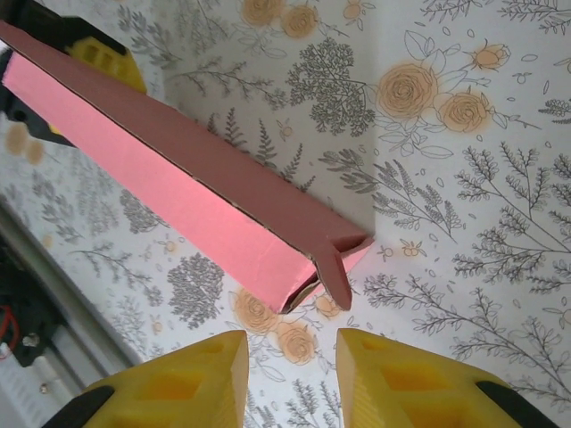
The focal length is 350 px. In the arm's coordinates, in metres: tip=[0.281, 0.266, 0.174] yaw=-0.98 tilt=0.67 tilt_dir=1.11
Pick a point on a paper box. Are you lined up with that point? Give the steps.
Paper box: pixel (282, 244)
Going straight down, the gripper lands at: (375, 292)
Error right in the picture ≈ -0.014 m
Error up in the picture ≈ 0.028 m
Picture right, in the arm's axes = (cos(yaw), sin(yaw)) = (cos(-0.98), sin(-0.98)) = (0.557, -0.830)
Picture up, in the arm's axes = (-sin(yaw), cos(yaw)) = (0.830, 0.557)
Move = error right × picture right + error up × picture up = -0.014 × (0.557, -0.830) + 0.028 × (0.830, 0.557) = (0.015, 0.027) m
New position = tip + move = (0.281, 0.266) + (0.015, 0.027) = (0.296, 0.293) m
Distance to move = √(0.015² + 0.027²) = 0.031 m
Lined up (within 0.02 m)? 0.031 ≥ 0.02, so no
